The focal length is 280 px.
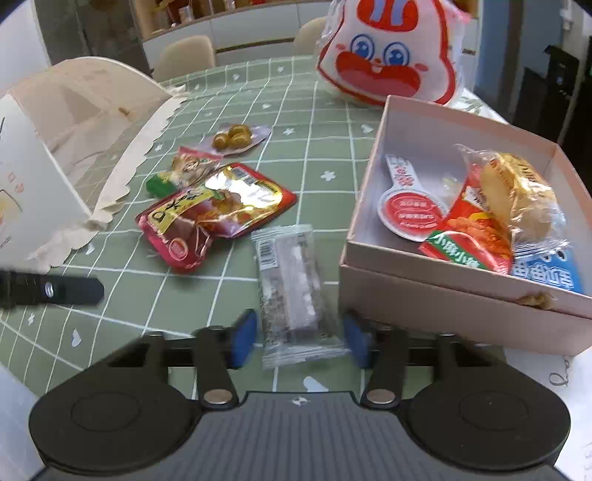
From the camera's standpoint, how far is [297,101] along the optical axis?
0.391 m

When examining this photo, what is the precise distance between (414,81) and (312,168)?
0.626ft

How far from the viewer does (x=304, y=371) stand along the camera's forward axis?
0.149m

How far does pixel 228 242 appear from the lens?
0.217 m

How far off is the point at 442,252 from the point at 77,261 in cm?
33.1

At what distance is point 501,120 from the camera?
1.035 ft

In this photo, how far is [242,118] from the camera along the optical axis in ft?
1.215

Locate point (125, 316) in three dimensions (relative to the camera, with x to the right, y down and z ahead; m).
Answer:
(-0.137, 0.052, 0.180)

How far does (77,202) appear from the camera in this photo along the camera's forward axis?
0.245 m

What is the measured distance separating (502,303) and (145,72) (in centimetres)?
171.3

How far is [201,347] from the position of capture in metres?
0.079

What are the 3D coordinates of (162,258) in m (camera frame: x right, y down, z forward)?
(-0.118, 0.007, 0.214)

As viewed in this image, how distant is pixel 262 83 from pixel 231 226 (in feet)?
1.342

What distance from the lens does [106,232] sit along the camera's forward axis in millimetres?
247

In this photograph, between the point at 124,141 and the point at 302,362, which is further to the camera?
the point at 124,141

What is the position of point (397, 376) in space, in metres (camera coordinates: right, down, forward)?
(0.025, 0.033, 0.064)

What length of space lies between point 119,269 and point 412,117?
308mm

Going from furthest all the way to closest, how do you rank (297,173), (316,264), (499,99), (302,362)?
(499,99) > (297,173) > (316,264) > (302,362)

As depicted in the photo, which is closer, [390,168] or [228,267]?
[228,267]

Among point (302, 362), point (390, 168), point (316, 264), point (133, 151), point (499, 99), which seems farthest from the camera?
point (499, 99)

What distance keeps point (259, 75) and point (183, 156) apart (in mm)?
341

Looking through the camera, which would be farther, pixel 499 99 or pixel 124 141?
pixel 499 99

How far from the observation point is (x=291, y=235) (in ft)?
0.687
